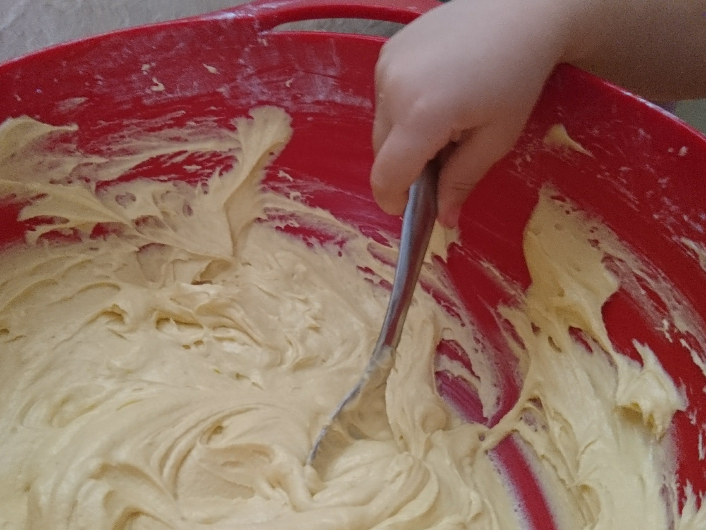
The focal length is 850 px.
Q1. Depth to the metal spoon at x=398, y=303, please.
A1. It's about 32.4 cm away.

